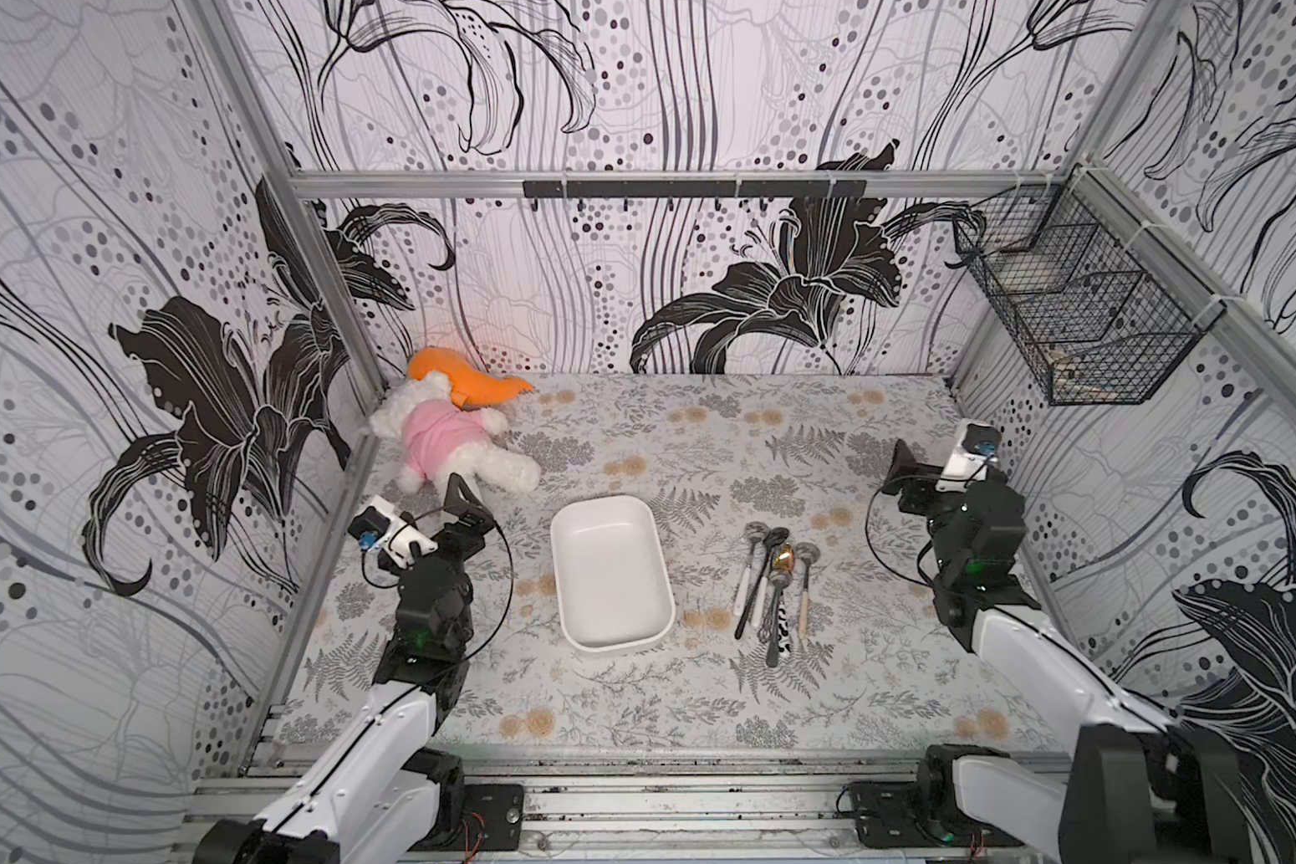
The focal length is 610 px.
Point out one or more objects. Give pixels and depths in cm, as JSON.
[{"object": "black wire basket", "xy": [1089, 297], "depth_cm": 90.0}, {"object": "black bar on rail", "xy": [558, 188], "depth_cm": 92.7}, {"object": "orange plush toy", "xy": [469, 384], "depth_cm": 117.4}]
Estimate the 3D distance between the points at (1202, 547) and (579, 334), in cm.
97.6
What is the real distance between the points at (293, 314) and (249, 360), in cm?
14.5
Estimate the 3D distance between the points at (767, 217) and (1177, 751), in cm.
84.2
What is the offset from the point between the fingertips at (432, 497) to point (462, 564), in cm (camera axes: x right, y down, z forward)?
5.6, 7.8, -5.7
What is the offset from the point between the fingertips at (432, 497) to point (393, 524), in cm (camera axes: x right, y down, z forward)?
-0.4, 1.8, -12.1
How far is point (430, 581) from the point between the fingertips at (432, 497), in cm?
20.9
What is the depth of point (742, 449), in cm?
112.9
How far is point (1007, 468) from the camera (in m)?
1.124
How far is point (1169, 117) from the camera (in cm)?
78.7
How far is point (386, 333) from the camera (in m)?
1.188
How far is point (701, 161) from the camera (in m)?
0.937
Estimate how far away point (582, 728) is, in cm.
82.5
